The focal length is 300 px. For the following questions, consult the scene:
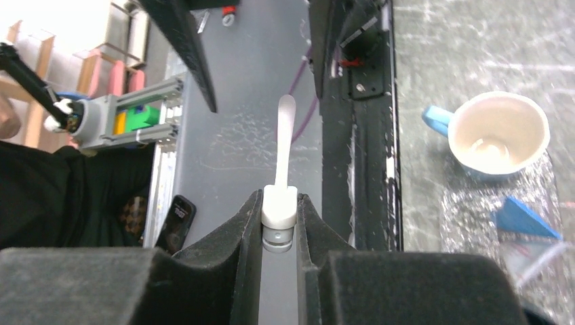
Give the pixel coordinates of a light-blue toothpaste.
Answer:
[521, 219]

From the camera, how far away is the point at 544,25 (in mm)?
381

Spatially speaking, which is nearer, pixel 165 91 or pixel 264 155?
pixel 264 155

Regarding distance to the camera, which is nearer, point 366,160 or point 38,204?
point 366,160

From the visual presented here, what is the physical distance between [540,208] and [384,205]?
18.3 cm

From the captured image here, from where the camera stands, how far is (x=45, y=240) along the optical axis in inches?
32.96

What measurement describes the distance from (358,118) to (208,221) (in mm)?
365

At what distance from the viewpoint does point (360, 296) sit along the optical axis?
1.19 inches

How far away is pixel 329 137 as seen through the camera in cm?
50.1

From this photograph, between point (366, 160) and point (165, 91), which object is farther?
point (165, 91)

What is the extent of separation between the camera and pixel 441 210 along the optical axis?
39.9 centimetres

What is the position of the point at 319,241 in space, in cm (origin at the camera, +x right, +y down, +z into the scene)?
(0.7, 2.3, 8.3)

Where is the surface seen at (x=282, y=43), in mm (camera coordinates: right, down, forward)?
(-21, -239, 597)

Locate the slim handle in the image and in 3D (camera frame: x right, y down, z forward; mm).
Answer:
(285, 135), at (-3, -11, 129)

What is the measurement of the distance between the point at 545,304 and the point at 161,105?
833 mm

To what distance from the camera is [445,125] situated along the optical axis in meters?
0.34

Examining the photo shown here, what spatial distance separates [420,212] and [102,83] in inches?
93.66

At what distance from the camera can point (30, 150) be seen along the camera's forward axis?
865 mm

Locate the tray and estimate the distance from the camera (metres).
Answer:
(475, 203), 0.379 metres

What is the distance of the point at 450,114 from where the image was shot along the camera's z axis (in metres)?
0.32
